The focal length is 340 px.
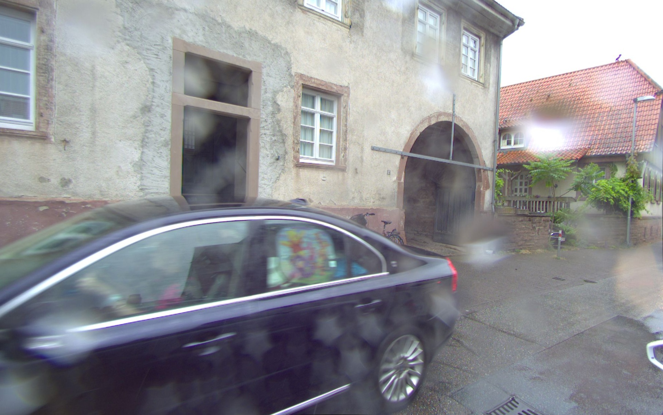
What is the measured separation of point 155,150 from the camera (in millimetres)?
5141

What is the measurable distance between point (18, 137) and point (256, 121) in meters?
3.22

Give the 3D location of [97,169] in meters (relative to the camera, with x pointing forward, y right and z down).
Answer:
(4.74, -3.29, -0.54)

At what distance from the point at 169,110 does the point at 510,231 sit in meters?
11.0

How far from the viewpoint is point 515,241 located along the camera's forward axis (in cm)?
1189

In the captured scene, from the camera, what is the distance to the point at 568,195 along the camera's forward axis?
1683cm

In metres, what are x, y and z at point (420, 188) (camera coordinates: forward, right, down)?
(12.82, 3.27, -0.77)

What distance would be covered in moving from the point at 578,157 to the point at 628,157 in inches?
96.9

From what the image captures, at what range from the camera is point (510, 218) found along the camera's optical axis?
11.7 metres

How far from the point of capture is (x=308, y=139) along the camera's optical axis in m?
7.07

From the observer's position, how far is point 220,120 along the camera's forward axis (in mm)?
7530

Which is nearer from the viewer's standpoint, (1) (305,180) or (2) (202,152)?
(1) (305,180)

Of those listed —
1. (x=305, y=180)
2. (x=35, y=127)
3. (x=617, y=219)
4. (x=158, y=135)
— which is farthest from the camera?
(x=617, y=219)

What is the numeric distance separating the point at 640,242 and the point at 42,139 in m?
22.8

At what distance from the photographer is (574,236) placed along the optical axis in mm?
15025

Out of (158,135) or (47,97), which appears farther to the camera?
(158,135)

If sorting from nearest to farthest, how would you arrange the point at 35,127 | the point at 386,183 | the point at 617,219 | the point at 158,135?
the point at 35,127, the point at 158,135, the point at 386,183, the point at 617,219

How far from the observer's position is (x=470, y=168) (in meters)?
11.1

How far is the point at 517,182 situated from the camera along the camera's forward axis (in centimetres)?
2021

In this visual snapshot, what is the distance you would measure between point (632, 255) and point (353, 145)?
11.1 metres

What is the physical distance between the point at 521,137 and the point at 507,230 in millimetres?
11308

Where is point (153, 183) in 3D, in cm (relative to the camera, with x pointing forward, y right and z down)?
(519, -276, -39)
